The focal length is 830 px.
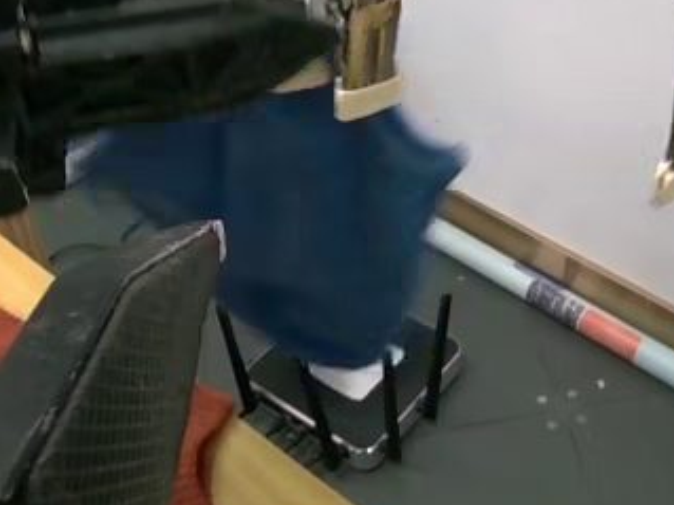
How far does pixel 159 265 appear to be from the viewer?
0.089 m

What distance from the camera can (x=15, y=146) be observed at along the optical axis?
7.37 inches

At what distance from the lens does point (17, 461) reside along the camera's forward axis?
6.5 cm

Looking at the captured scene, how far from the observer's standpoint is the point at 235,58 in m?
0.187

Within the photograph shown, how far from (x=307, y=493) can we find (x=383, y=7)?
21.5 cm

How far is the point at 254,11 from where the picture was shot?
0.607ft

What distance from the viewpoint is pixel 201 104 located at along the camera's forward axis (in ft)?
0.631

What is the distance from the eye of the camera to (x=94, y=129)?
0.633ft

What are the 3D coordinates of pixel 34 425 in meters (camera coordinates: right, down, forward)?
(-0.023, 0.013, 0.067)

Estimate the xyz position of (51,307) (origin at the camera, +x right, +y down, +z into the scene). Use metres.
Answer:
(-0.026, 0.005, 0.080)

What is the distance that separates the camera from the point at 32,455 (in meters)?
0.065

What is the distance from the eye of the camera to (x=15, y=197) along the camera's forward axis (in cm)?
19.0

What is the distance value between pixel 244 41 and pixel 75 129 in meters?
0.043

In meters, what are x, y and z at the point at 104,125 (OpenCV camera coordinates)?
(-0.052, -0.029, 0.192)
